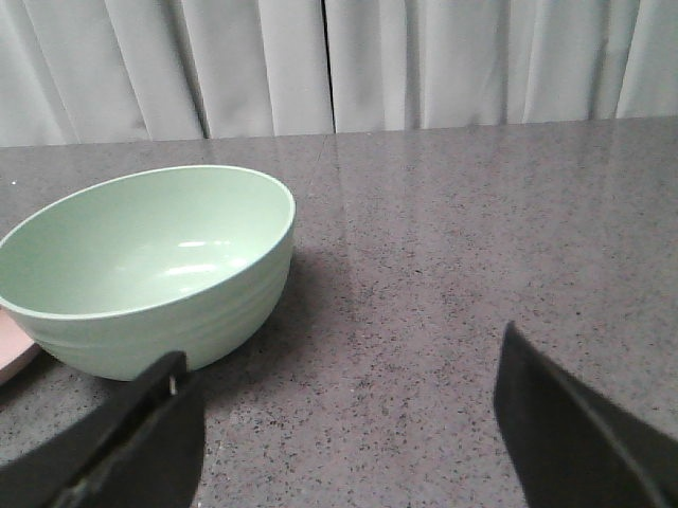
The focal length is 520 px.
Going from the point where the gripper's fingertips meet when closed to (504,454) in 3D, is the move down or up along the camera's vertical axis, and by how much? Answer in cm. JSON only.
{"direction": "down", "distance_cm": 8.6}

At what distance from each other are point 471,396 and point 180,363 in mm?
263

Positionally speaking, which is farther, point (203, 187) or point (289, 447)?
point (203, 187)

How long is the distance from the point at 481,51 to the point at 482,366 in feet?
1.600

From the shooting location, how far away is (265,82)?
0.754 m

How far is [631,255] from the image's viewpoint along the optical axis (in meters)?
0.442

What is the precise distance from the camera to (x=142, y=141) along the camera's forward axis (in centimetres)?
80.6

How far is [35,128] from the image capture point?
0.815 m

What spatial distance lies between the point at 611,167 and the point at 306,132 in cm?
40.8

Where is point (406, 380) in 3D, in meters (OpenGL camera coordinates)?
(0.046, -0.091, -0.344)

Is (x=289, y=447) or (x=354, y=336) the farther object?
(x=354, y=336)

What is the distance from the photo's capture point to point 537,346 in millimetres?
361

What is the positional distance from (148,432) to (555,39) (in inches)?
28.43

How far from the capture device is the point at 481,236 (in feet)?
1.608

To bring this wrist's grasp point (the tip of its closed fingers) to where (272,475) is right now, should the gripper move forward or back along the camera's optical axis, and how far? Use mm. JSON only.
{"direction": "forward", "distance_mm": 177}

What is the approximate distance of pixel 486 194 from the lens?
0.563 m

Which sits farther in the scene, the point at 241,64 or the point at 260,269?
the point at 241,64

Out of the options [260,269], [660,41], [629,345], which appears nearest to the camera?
[260,269]

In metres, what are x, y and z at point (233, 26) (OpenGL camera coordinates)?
(-0.139, 0.293, -0.715)

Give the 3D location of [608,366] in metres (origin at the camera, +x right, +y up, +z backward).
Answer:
(0.176, -0.081, -0.340)

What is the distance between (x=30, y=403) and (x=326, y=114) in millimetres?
538

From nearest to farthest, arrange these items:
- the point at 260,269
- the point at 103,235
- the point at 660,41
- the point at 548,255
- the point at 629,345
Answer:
the point at 260,269 → the point at 629,345 → the point at 103,235 → the point at 548,255 → the point at 660,41

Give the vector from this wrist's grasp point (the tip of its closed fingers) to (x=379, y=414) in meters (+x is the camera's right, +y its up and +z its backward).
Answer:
(0.024, -0.074, -0.206)

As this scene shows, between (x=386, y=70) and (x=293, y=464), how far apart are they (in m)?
0.567

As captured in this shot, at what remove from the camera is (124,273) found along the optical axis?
0.431 m

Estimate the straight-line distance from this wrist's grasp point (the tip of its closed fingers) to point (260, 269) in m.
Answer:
0.199

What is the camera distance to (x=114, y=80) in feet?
2.490
